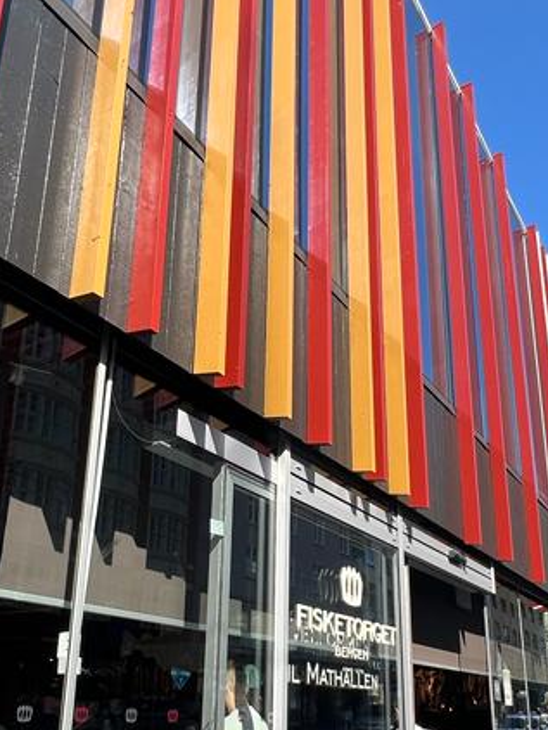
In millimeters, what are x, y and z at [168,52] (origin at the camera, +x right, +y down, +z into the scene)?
(-533, -1550, 4158)

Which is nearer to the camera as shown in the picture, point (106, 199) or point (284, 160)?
point (106, 199)

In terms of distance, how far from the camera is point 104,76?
3733 mm

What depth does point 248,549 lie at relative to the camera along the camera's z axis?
13.3 feet

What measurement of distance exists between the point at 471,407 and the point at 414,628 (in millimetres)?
2452

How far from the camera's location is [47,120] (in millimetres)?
3420

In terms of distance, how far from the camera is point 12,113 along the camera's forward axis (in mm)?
3260

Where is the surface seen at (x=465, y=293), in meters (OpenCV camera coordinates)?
(2.16, -0.73, 8.53)

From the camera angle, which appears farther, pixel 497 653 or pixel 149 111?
pixel 497 653

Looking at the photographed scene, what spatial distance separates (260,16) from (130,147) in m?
1.95

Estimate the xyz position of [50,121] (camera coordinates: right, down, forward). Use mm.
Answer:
(-951, -1002, 3438)

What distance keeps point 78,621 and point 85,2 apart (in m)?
2.91

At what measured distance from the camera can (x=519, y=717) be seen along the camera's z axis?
8.59 meters

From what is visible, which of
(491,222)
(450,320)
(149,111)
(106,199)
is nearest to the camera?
(106,199)

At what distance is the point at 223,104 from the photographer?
180 inches

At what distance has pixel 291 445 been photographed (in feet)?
15.3

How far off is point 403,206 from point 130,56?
3.53 meters

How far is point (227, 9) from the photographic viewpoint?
4.82m

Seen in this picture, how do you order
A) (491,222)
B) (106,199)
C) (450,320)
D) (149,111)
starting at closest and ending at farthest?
(106,199)
(149,111)
(450,320)
(491,222)

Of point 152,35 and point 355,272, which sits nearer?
point 152,35

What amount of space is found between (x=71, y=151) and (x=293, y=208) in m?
1.87

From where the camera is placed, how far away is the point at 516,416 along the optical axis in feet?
31.8

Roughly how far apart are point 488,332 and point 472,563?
2.96 m
